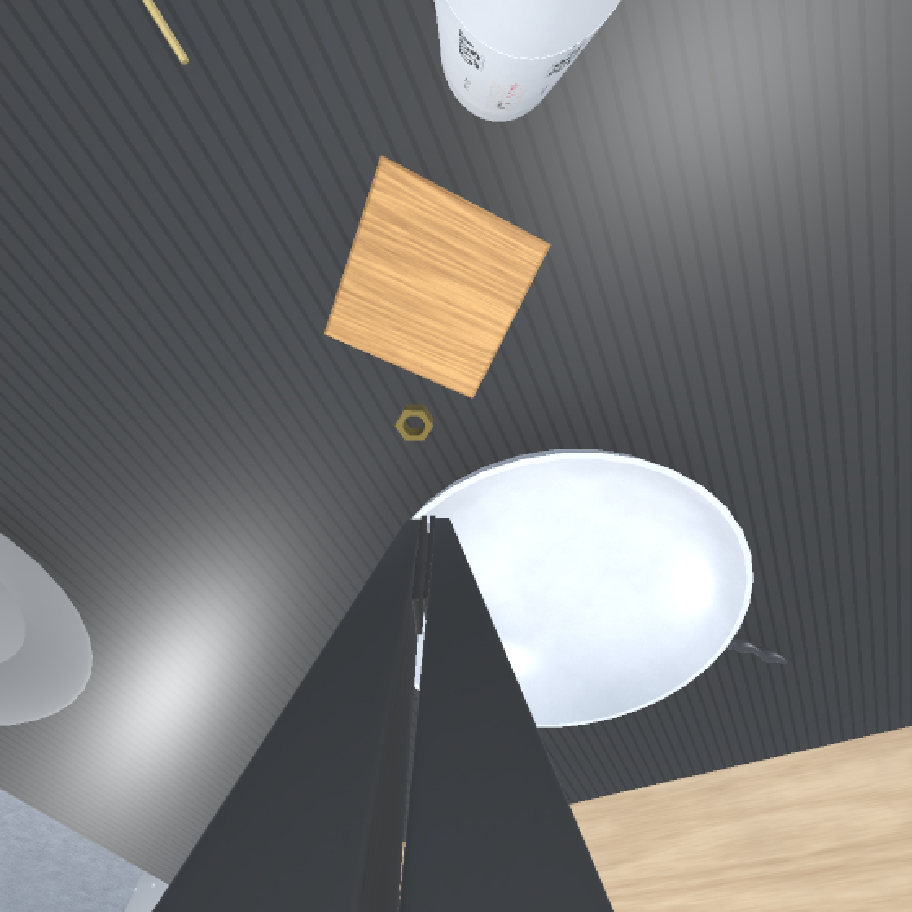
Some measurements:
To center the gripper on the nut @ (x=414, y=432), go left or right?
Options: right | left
left
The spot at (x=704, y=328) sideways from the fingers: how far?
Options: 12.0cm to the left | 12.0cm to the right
12.0cm to the right
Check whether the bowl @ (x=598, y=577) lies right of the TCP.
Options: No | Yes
Yes
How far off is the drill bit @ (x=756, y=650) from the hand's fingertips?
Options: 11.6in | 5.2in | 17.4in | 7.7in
11.6in
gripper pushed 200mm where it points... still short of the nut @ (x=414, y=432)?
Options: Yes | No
No
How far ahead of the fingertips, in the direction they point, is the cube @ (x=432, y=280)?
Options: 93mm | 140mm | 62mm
62mm
